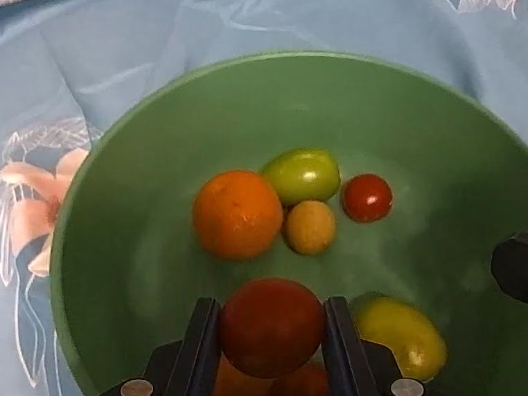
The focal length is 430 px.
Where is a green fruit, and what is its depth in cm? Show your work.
Position in the image: (305, 173)
Edges: (296, 149), (304, 201)
Span in the image = √((304 - 296)² + (201 - 149)²) = 53 px
True span ≈ 2.8 cm
Distance = focal length · true span / span in the image = 430 · 2.8 / 53 = 22.7 cm
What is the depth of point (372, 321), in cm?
17.1
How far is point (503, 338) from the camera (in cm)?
16.5
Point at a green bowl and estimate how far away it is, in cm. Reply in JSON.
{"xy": [129, 268], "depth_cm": 19.2}
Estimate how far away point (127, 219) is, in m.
0.190
